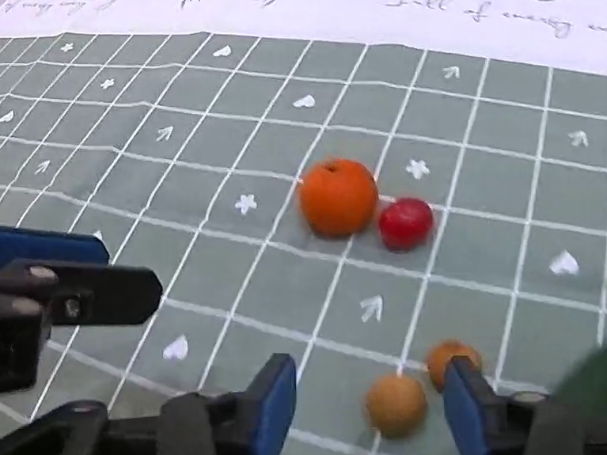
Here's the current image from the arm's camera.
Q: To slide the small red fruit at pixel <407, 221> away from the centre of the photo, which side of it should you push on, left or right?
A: left
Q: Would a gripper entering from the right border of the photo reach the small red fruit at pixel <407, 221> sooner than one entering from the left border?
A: yes
